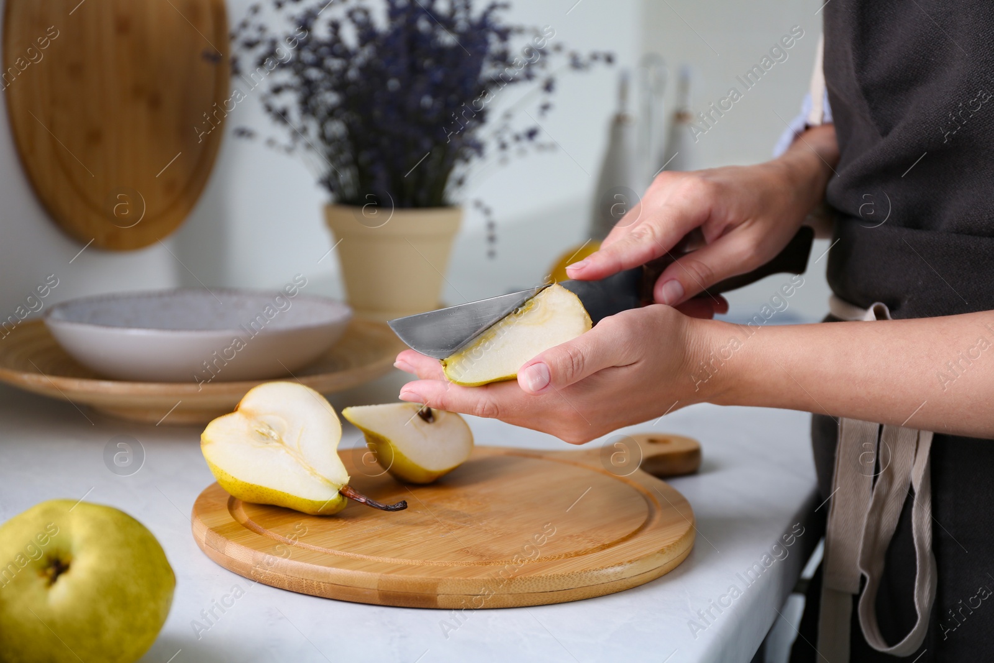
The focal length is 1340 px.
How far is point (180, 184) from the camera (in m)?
1.182
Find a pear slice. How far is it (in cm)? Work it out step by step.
Pixel: (281, 452)
Opposite edges: (214, 419), (399, 509)
Apparent size = √((399 − 214)² + (509 − 419)²) = 206 px
Actual size ≈ 11.4 cm
Distance from the camera = focal length × actual size ÷ apparent size = 1340 × 11.4 ÷ 206 = 74.2 cm
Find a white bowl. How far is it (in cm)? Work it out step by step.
Pixel: (197, 333)
Opposite edges: (54, 336), (343, 330)
Apparent size = √((343 − 54)² + (336 − 330)²) = 289 px
Actual size ≈ 19.8 cm
Distance from the camera = focal length × actual size ÷ apparent size = 1340 × 19.8 ÷ 289 = 91.8 cm
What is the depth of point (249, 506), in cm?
74.8
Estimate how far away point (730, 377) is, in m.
0.723
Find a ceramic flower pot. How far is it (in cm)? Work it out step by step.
Pixel: (392, 256)
Opposite edges: (339, 258), (448, 256)
Apparent size = √((448 − 339)² + (258 − 256)²) = 109 px
Actual size ≈ 10.1 cm
Distance from the camera = focal length × actual size ÷ apparent size = 1340 × 10.1 ÷ 109 = 124.2 cm
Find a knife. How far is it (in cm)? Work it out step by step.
Pixel: (591, 294)
Opposite edges: (397, 333), (808, 250)
Apparent size = √((808 − 397)² + (333 − 250)²) = 419 px
Actual size ≈ 24.4 cm
Distance from the camera = focal length × actual size ÷ apparent size = 1340 × 24.4 ÷ 419 = 78.0 cm
